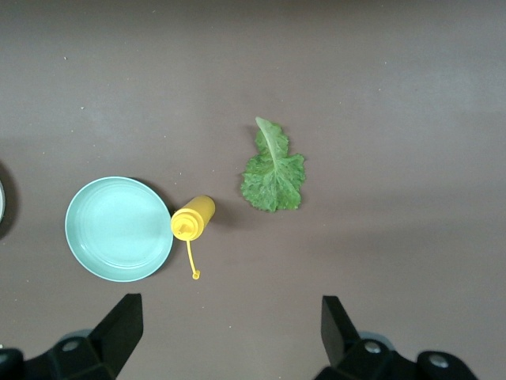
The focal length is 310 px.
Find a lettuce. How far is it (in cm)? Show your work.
Pixel: (273, 170)
Opposite edges: (266, 211), (284, 134)
Size in the image = sqrt((284 - 266)^2 + (211 - 134)^2) = 79 px
Physical size: about 14.2 cm
Depth = focal length * physical size / size in the image = 310 * 14.2 / 79 = 55.7 cm
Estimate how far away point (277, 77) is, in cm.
53.7
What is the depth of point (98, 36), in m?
0.528
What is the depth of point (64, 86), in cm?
54.2
